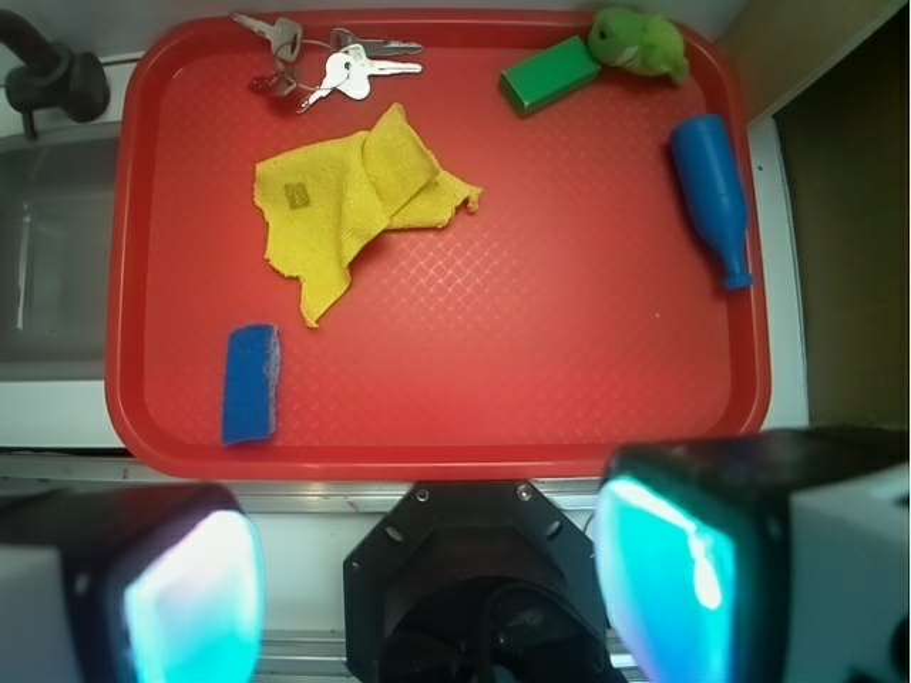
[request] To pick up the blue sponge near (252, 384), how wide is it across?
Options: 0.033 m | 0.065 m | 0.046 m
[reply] 0.033 m
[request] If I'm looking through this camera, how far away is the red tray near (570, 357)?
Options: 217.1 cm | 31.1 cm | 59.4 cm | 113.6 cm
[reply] 31.1 cm
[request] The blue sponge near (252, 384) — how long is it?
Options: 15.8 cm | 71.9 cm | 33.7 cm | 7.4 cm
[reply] 7.4 cm
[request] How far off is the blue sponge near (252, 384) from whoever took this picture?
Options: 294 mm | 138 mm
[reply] 294 mm
